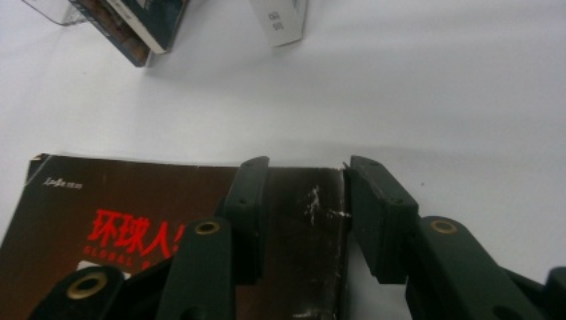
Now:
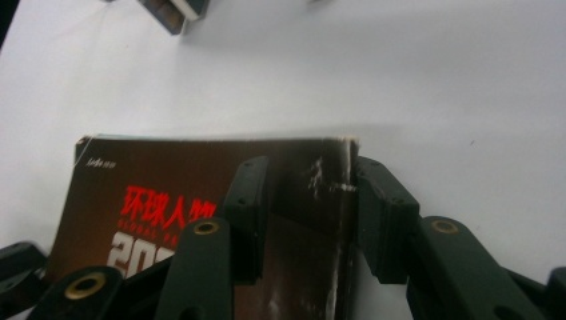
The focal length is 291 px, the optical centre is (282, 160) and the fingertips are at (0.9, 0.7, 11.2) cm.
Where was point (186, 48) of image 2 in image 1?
[150, 81]
